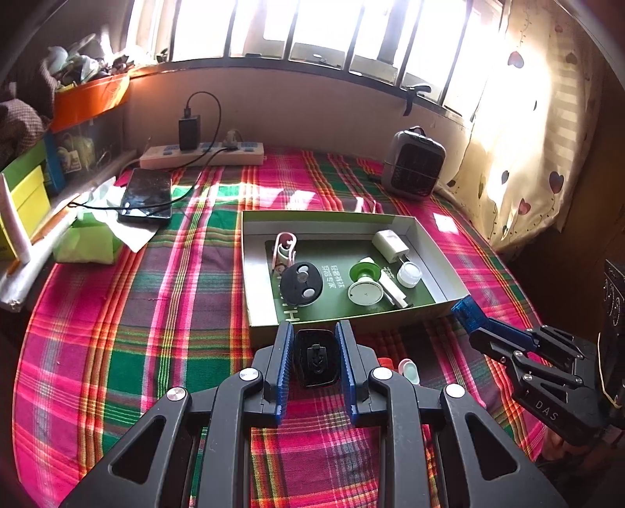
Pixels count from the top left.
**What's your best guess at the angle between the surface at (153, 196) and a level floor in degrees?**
17

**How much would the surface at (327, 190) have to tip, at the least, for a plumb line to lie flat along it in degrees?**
90

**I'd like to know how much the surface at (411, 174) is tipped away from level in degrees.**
85

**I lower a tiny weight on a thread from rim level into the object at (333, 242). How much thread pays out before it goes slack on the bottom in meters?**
0.03

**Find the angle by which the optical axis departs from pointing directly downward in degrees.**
48

